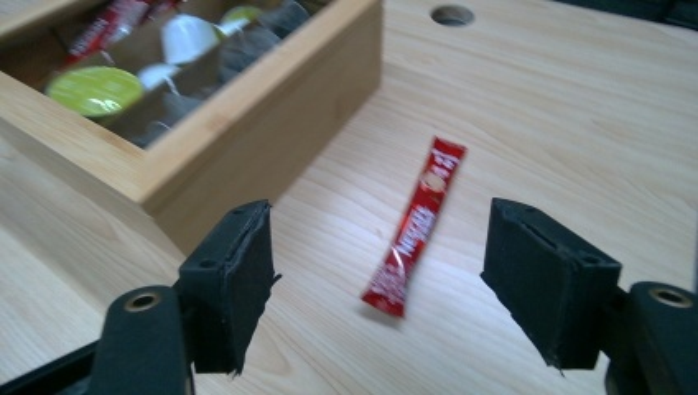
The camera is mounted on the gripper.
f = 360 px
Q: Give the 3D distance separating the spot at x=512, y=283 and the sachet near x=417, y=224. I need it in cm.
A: 14.9 cm
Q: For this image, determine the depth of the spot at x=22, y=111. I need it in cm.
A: 19.7 cm
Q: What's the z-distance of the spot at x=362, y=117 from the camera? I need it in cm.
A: 31.3 cm
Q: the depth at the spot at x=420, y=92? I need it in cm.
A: 33.0 cm
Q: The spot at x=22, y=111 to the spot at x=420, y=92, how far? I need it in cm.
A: 28.5 cm
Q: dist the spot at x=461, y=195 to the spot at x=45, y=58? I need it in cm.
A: 34.5 cm
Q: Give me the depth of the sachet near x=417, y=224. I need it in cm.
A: 23.5 cm
